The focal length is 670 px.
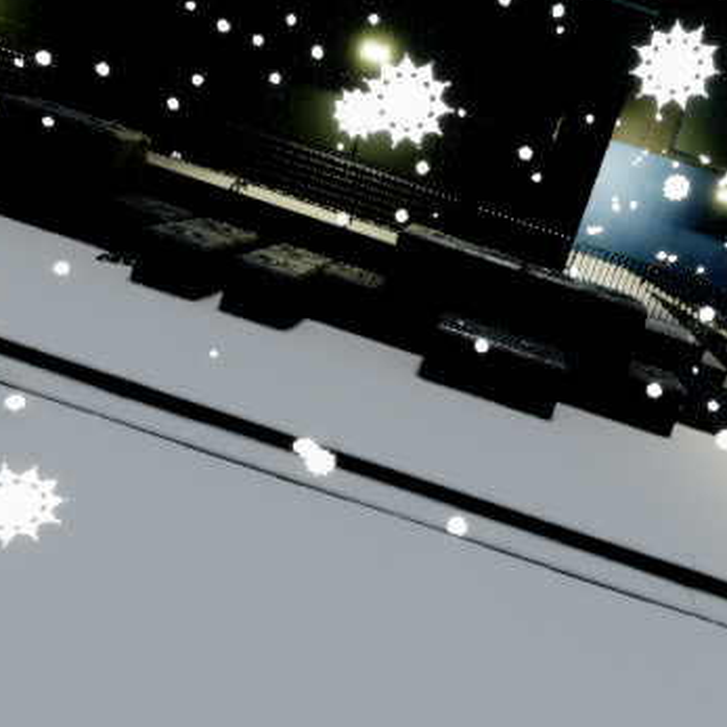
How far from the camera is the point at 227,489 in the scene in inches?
251

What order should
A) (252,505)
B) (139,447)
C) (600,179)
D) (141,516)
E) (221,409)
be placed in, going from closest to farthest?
(141,516)
(252,505)
(139,447)
(221,409)
(600,179)

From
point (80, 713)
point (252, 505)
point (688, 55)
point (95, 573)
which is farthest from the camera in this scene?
point (252, 505)

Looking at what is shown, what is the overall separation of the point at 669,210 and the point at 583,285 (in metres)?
11.3

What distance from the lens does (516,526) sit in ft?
22.2

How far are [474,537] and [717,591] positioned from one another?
8.38 feet

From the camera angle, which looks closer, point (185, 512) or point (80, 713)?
point (80, 713)

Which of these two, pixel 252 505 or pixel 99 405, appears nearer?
pixel 252 505

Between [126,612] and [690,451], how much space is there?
8.07 metres

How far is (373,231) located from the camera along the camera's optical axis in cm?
1177

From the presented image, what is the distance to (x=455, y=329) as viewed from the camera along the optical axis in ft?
30.5

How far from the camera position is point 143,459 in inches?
256

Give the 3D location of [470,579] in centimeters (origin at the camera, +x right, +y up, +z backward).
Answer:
(97, -185, -594)

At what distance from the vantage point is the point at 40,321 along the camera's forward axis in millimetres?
8076

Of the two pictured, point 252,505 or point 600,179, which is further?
point 600,179

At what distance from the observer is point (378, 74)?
12.0 metres

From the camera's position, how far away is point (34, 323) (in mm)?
7987

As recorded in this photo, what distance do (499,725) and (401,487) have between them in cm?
269

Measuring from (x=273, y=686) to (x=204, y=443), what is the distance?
9.36 ft

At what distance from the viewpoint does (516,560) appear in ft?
20.9

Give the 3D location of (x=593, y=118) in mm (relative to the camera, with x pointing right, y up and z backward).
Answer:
(4116, 4386, -11124)

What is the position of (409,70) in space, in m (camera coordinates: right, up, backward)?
(0.10, 0.60, -1.32)

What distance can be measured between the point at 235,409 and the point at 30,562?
8.16 feet
